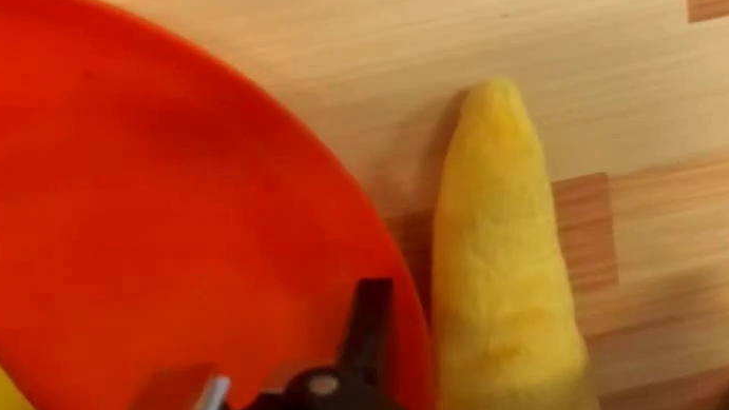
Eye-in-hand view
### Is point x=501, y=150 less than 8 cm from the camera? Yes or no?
no

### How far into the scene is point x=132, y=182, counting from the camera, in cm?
Point x=132, y=182 sits 19 cm from the camera.

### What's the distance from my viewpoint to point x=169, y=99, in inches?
From where the picture was taken, point x=169, y=99 is about 7 in away.

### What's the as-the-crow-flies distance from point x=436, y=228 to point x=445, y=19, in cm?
The vector from point x=436, y=228 to point x=445, y=19 has a length of 5 cm.

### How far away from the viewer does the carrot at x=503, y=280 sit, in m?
The carrot at x=503, y=280 has a depth from the camera of 0.17 m.

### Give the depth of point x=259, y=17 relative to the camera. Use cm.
The z-distance from the camera to point x=259, y=17 is 18 cm.

